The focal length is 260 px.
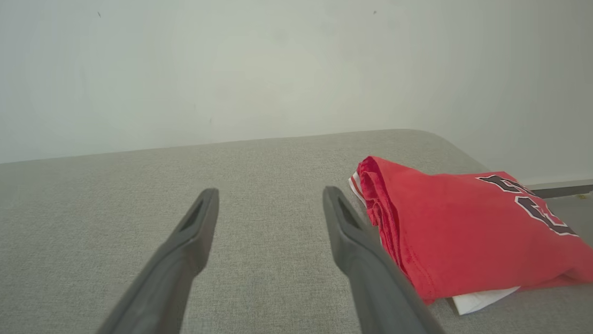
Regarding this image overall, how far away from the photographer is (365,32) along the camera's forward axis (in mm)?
591

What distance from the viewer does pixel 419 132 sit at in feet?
1.803

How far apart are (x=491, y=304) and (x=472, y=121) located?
0.616 meters

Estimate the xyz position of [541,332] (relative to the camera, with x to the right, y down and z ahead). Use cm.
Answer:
(19.2, 12.8, 19.3)

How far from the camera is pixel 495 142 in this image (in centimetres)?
73.4

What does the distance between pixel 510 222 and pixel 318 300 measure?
0.191 metres

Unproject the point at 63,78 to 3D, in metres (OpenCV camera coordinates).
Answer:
(-0.536, -0.206, 0.568)

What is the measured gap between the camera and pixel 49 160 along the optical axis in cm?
45.8

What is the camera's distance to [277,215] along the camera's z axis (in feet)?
0.973

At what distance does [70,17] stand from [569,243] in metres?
0.865

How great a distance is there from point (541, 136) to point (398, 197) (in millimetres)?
753

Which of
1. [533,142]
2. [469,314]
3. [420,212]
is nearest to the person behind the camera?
[469,314]

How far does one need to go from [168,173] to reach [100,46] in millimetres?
392

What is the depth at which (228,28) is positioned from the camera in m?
0.562

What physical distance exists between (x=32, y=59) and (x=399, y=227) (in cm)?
80.6

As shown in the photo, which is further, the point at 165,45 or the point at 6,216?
the point at 165,45

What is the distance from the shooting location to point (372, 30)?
59.1 cm

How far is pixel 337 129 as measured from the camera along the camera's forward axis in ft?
2.245

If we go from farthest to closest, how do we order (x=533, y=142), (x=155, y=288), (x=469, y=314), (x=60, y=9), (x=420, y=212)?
(x=533, y=142) > (x=60, y=9) > (x=420, y=212) > (x=469, y=314) > (x=155, y=288)

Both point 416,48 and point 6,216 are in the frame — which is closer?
point 6,216

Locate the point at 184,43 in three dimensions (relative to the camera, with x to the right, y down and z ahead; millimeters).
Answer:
(-242, -267, 565)

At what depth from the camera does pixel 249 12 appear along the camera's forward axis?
55.3cm

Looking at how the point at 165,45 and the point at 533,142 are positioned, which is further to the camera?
the point at 533,142
